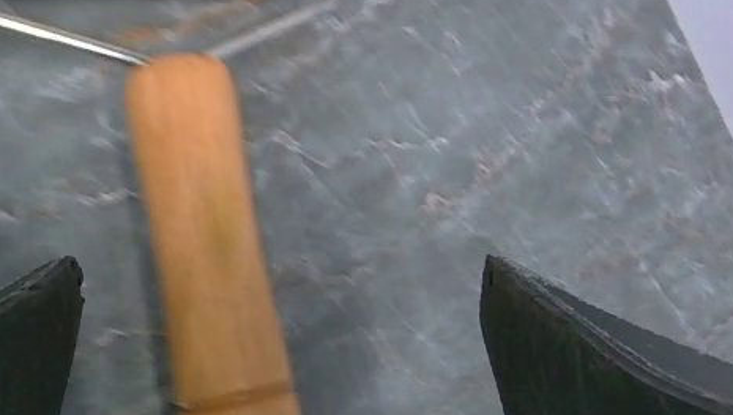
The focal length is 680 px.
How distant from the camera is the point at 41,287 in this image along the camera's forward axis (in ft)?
0.389

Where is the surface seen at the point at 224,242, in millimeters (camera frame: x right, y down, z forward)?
(-33, 8, 157)

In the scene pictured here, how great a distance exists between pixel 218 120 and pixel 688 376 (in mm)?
115

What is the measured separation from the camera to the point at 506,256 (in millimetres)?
229

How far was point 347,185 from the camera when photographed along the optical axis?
0.211 meters

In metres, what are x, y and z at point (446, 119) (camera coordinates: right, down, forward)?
(0.027, -0.030, 0.236)

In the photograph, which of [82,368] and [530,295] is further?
[82,368]

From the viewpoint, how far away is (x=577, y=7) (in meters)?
0.284

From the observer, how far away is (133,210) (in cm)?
18.0

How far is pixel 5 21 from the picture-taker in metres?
0.169

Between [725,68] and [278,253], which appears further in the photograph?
[725,68]

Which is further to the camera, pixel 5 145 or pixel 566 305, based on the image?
pixel 5 145

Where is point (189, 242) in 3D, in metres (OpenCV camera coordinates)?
(-0.041, 0.008, 0.155)

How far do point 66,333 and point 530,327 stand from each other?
0.091 m

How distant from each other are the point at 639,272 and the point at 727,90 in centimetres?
10.9

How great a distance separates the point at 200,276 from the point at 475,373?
9.6cm

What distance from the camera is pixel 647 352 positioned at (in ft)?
0.319

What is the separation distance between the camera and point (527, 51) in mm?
264

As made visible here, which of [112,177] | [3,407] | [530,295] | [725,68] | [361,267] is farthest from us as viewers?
[725,68]

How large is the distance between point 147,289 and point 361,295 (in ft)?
0.204

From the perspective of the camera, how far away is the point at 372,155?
219 mm

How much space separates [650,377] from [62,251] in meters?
0.139

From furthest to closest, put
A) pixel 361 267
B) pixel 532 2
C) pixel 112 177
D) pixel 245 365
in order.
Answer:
pixel 532 2 → pixel 361 267 → pixel 112 177 → pixel 245 365
